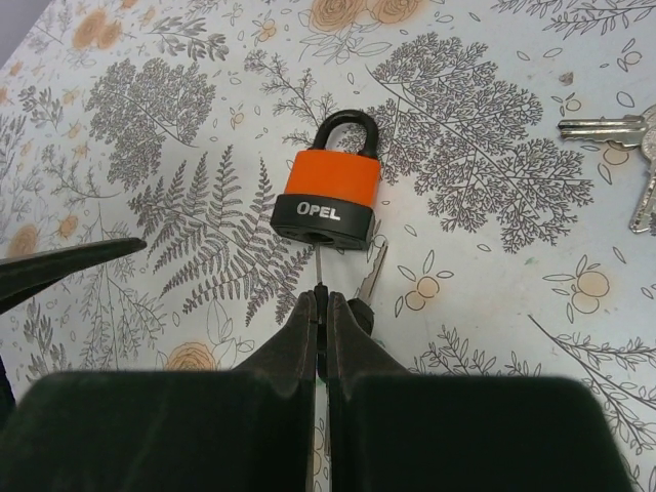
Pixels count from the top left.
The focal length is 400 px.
Looking at the orange padlock seen at (324, 207), how wide is it?
a) 4.1 centimetres
b) 8.1 centimetres
a)
Would you say the orange padlock seen at (324, 207) or the black shackle seen at (356, 117) is farther from the camera?
a) the orange padlock
b) the black shackle
b)
What size is the orange padlock seen at (324, 207) along its longest edge?
a) 42.8 centimetres
b) 23.5 centimetres
c) 7.1 centimetres
d) 13.0 centimetres
c)
I'd like the distance from the camera to the key seen at (631, 132).
a) 2.8 centimetres
b) 15.3 centimetres
c) 8.6 centimetres
d) 4.9 centimetres
b)
